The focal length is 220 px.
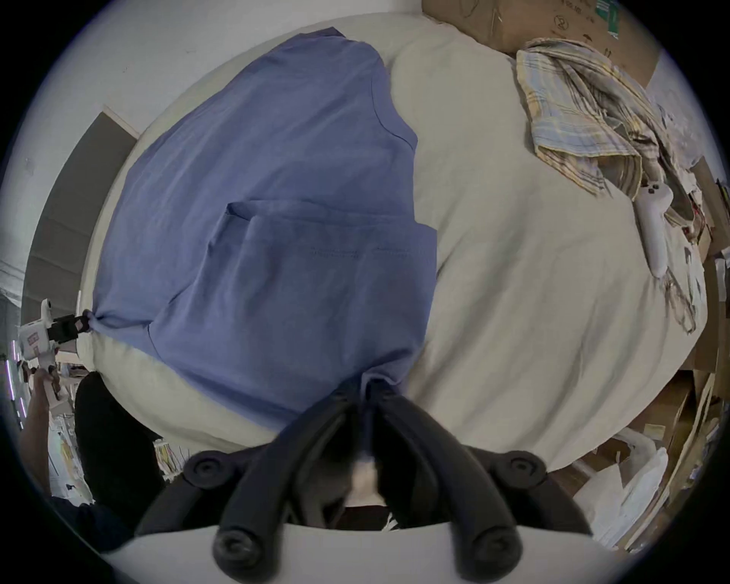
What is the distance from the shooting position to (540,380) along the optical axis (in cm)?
9.4

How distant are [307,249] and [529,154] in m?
0.198

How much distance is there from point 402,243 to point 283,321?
8.7 centimetres

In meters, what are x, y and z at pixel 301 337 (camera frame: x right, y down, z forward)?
(-0.039, 0.027, 0.126)

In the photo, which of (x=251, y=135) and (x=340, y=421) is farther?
(x=251, y=135)

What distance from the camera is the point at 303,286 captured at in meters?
0.131

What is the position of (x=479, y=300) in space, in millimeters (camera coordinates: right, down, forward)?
(64, 5, 111)

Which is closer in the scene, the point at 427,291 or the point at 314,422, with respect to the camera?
the point at 314,422

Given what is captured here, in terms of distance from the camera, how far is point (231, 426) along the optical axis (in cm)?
14.5

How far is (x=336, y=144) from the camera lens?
14.0 cm

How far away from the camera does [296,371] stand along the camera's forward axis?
4.86 inches

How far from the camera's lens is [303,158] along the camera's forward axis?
14.1 centimetres

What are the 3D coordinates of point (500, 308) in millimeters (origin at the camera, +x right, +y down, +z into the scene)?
(77, 9, 107)

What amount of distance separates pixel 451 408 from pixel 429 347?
0.038 m

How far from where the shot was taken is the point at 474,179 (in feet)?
0.412

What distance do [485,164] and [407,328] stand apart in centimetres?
13.3

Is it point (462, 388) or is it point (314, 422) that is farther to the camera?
point (462, 388)

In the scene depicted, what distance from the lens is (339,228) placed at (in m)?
0.131

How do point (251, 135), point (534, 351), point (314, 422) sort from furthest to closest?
point (251, 135) → point (534, 351) → point (314, 422)

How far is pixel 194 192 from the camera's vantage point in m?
0.157

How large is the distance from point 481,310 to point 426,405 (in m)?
0.062

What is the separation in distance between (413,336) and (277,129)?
0.667 feet

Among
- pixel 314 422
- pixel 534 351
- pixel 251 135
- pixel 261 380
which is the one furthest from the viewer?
pixel 251 135
